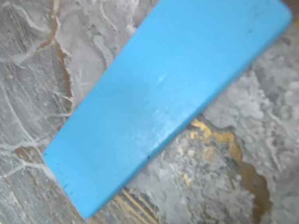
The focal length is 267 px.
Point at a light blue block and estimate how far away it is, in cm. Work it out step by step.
Pixel: (167, 75)
Edge pixels: (121, 50), (192, 118)
Span in pixels = sqrt((192 - 121)**2 + (118 - 50)**2) = 98 px
Physical span ~ 2.8 cm
Depth = focal length * physical span / span in pixels = 267 * 2.8 / 98 = 7.6 cm
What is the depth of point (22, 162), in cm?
12.2
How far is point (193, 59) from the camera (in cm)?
7.1
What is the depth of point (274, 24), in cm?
6.2
